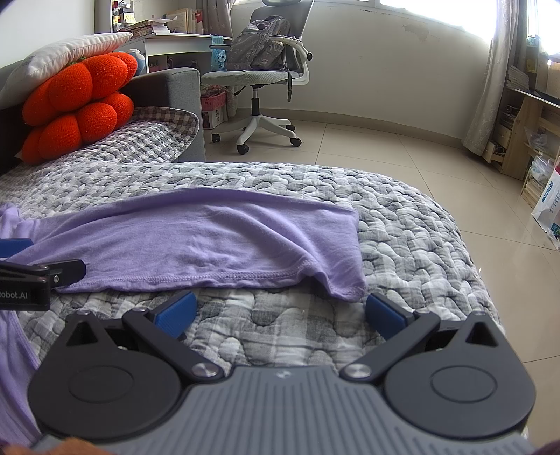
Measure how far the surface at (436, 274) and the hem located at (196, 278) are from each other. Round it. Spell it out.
Seventeen centimetres
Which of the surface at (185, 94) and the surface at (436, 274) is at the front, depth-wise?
The surface at (436, 274)
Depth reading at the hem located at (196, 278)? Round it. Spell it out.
Sixteen centimetres
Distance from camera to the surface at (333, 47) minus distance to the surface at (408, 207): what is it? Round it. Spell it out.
One hundred thirty-six centimetres
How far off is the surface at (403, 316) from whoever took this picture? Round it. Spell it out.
Ten centimetres
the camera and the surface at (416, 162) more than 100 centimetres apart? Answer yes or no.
Yes
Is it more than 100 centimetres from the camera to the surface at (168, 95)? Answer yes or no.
No
